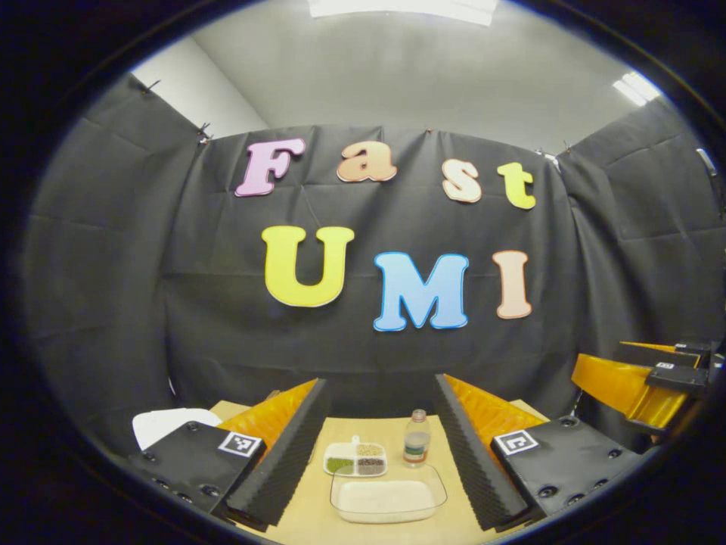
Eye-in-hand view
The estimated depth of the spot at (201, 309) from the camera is 0.799 metres.
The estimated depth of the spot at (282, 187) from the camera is 0.866 metres.
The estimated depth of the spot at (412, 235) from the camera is 0.827 metres.
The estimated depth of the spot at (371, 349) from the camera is 0.824 metres.
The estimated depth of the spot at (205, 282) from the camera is 0.809 metres.
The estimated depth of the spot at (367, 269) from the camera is 0.836 metres.
